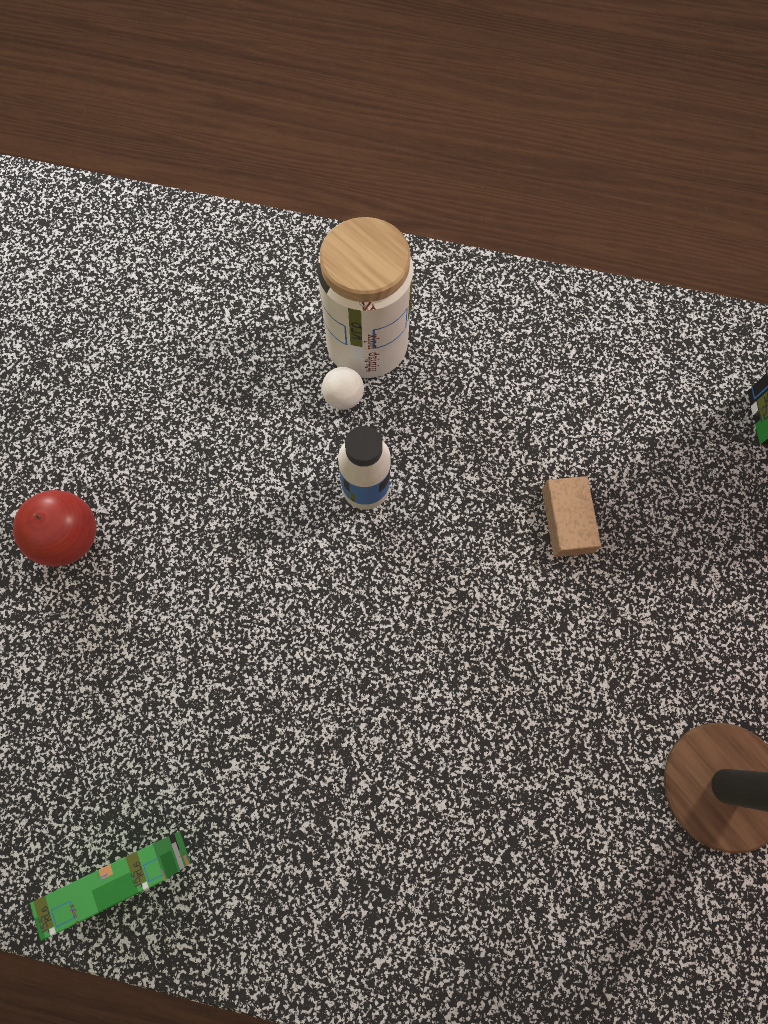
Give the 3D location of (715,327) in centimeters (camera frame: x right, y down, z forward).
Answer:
(33.4, -18.6, 73.2)

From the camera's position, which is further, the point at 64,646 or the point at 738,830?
the point at 64,646

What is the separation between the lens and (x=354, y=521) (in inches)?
26.27

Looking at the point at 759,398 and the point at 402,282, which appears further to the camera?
the point at 759,398

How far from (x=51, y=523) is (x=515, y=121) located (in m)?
1.511

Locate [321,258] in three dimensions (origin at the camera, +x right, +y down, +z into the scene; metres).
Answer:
(-0.050, -0.204, 0.586)

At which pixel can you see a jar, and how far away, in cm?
(366, 295), 58.0 cm

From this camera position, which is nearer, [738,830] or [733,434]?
[738,830]

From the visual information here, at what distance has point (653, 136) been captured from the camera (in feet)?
5.435

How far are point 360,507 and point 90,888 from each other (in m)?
0.361

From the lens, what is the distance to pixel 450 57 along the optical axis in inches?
67.78

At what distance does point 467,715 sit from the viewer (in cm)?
61.7

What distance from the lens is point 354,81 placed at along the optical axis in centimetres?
169.7

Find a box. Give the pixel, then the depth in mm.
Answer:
(571, 516), 644 mm

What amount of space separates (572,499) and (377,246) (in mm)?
274

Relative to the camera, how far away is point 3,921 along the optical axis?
567 millimetres

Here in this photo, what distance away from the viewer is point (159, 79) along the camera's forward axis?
169.4 cm

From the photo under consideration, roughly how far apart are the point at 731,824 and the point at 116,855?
0.495m

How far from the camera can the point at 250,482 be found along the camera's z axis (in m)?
0.678
